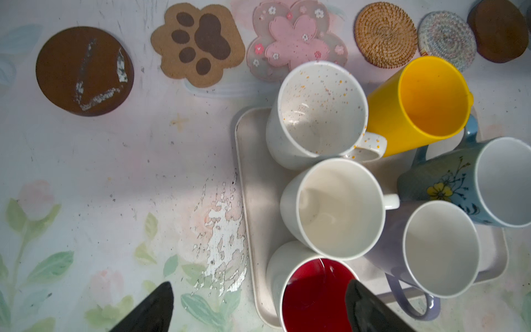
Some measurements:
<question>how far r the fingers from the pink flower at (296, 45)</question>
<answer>12.0 inches.</answer>
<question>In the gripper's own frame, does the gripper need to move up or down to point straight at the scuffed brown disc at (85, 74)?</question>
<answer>Up.</answer>
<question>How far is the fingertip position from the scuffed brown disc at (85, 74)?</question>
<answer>12.2 inches.</answer>
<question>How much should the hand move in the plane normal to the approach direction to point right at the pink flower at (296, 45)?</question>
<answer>Right by 2.1 inches and up by 4.9 inches.</answer>
